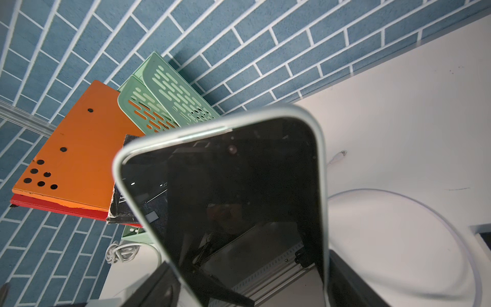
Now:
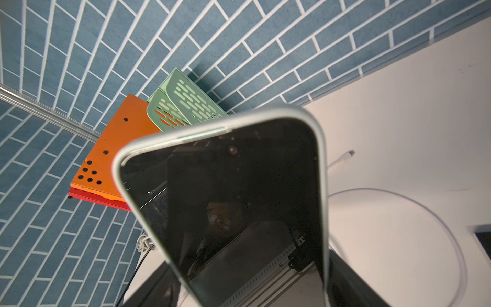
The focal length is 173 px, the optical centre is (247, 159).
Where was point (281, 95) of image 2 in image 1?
[270, 91]
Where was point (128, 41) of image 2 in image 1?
[93, 15]
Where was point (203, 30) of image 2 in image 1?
[187, 11]
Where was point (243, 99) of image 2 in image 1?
[230, 93]
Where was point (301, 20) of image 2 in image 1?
[297, 9]
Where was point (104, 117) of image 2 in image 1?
[63, 108]
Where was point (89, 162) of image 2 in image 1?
[40, 161]
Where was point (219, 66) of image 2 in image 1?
[205, 55]
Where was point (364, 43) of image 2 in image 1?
[357, 39]
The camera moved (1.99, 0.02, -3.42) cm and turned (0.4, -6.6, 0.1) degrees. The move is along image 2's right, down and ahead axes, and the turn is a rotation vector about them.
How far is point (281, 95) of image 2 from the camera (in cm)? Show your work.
Same point in image 1: (270, 91)
Lens distortion: small
Without the rotation = (270, 91) rotated by (-0.4, 6.6, -0.1) degrees = (290, 91)
Disparity in x = 290 - 281 = 9 px, too small to triangulate
Depth: about 49.0 cm
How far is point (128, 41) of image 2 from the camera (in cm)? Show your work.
Same point in image 1: (93, 15)
Lens distortion: small, but non-square pixels can throw off triangulation
Depth: about 40.5 cm
